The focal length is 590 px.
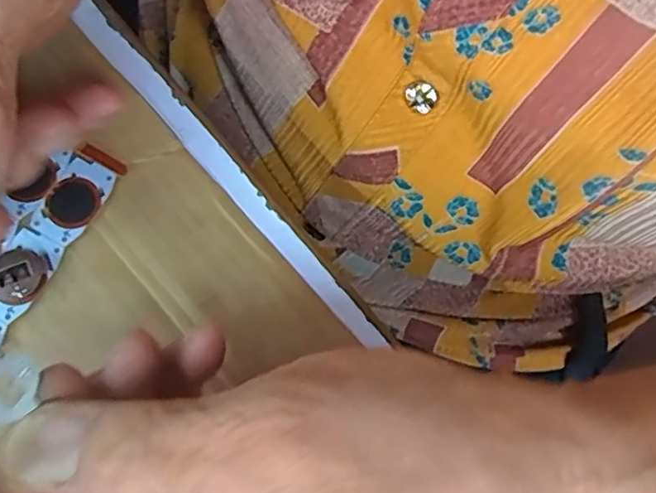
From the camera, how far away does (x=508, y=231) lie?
0.23m

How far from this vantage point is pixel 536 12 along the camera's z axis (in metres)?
0.19

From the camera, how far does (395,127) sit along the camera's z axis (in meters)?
0.24

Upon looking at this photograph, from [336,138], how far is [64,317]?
126 millimetres

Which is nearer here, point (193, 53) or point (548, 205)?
point (548, 205)

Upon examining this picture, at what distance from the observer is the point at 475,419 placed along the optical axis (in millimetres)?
122

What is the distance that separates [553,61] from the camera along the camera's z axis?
0.19m

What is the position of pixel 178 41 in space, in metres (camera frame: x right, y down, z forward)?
(-0.086, -0.117, 0.336)

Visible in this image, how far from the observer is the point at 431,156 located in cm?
23.7

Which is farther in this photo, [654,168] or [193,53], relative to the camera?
[193,53]

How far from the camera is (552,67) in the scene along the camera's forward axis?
0.19 meters

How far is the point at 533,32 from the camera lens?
7.39 inches

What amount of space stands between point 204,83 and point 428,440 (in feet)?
0.85

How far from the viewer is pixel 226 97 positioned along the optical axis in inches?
12.48

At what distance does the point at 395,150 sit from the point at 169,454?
0.518 ft

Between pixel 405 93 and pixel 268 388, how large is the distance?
14.7 centimetres

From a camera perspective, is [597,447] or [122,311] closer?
[597,447]

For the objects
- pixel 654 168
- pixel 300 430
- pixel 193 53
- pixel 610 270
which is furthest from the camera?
pixel 193 53

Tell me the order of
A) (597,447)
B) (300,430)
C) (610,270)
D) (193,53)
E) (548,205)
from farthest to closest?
(193,53)
(610,270)
(548,205)
(597,447)
(300,430)

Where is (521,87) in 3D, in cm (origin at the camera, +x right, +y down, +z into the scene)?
(6.3, -5.1, 19.5)

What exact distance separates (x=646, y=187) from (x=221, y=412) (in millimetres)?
152

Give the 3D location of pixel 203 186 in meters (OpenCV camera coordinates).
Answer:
(-0.045, -0.021, 0.211)

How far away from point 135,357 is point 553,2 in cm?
16.0
